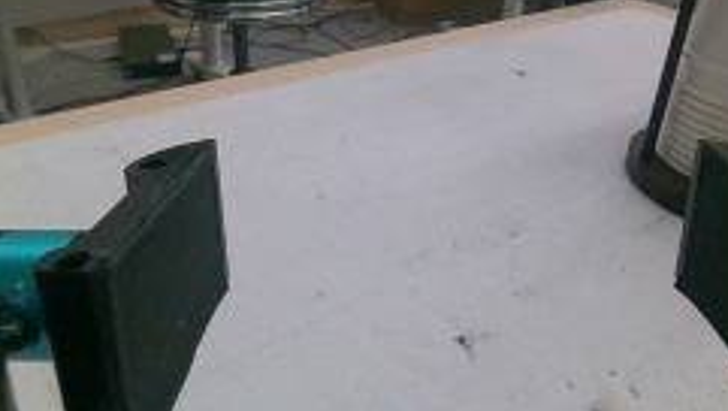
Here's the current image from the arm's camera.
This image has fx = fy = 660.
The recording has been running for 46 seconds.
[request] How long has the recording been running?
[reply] 46 seconds
[request] How far is it from the spot at pixel (412, 297) over to the point seen at (657, 176) (centimeters)? A rough figure will do. Leave out the unit.
[reply] 15
[request] Camera-to-spot at pixel (297, 71) range (centimeters)? A rough figure will do. Leave out the unit.
[reply] 46
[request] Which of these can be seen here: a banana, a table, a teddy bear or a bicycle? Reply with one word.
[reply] Table
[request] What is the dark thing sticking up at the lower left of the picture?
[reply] A black gripper finger
[request] What's the z-distance of the spot at pixel (412, 297) from the camera (centimeters)? A rough figure will do. Leave out the unit.
[reply] 25
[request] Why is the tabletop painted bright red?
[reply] It isn't red; it's white.
